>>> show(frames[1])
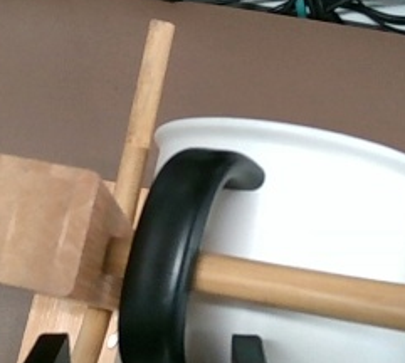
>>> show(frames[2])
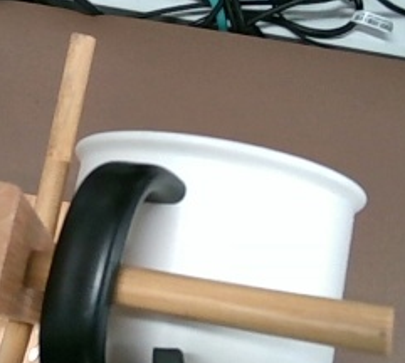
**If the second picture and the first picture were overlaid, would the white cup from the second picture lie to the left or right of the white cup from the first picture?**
left

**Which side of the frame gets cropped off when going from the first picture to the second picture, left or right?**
left

